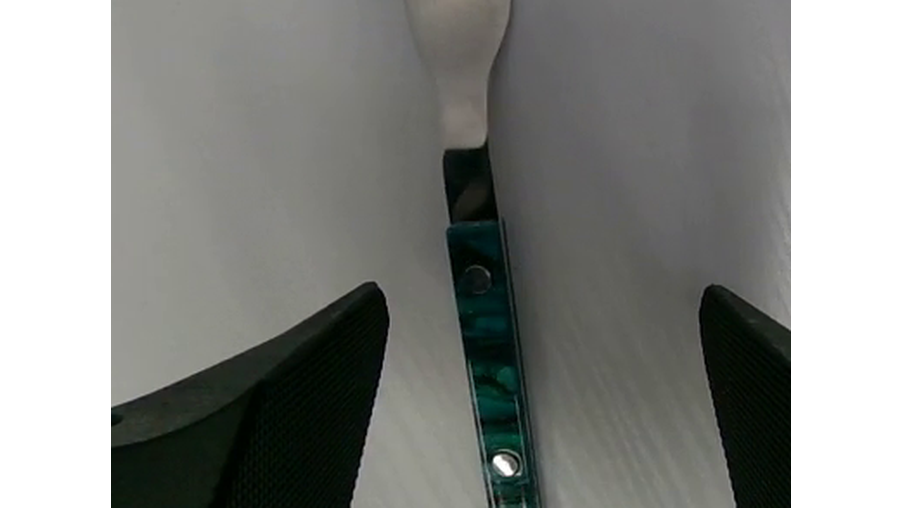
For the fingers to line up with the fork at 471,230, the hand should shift 1.5 centimeters to the left.
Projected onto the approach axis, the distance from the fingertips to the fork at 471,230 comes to 1.0 centimeters.
